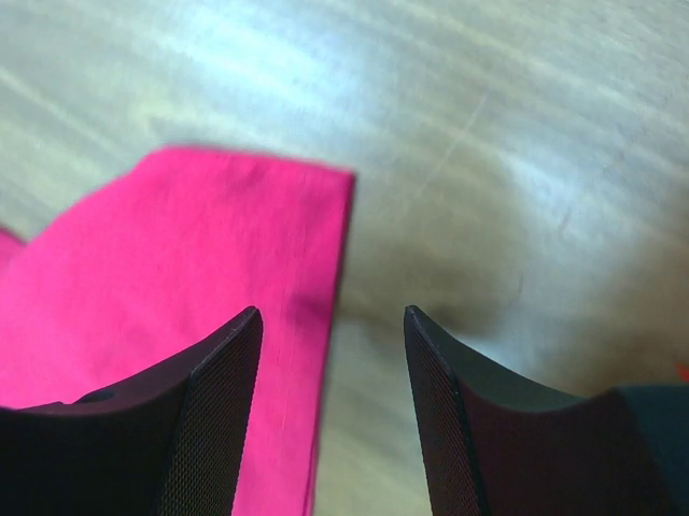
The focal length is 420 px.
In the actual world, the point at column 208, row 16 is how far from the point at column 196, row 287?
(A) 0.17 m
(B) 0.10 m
(B)
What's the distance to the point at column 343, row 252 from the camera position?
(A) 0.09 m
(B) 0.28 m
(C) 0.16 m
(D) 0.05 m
(C)
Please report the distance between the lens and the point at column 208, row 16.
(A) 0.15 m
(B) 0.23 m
(A)
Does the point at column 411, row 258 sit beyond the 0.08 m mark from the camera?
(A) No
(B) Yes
(B)
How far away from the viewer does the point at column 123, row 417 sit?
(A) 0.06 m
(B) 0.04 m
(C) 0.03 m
(A)
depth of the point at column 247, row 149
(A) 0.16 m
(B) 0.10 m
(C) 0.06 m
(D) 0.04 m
(A)
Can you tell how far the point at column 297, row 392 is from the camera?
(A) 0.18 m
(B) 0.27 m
(A)
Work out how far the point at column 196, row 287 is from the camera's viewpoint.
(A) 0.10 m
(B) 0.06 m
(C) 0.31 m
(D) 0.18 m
(D)
